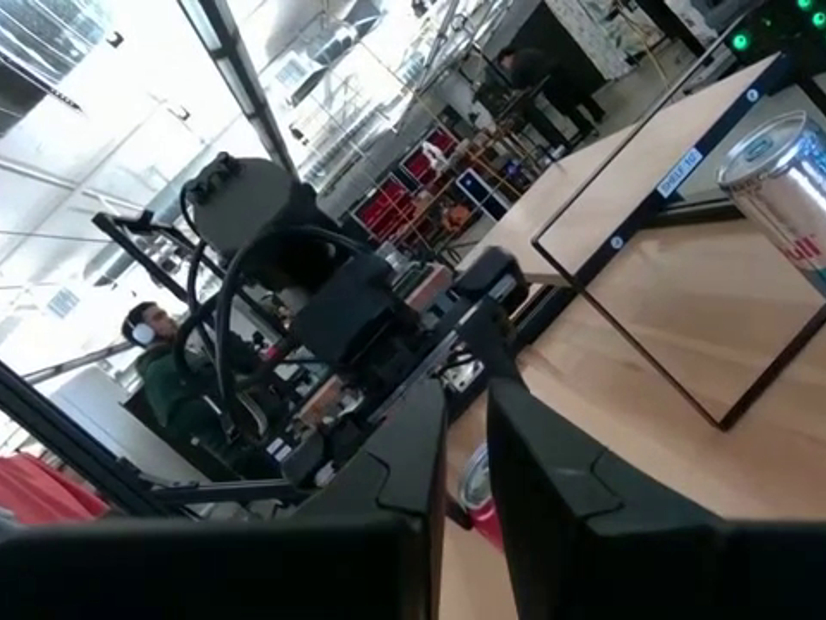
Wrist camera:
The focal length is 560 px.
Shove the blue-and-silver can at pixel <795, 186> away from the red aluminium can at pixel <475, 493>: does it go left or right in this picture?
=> right
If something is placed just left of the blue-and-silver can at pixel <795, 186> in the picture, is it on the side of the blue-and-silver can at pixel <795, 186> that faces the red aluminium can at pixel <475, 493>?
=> yes
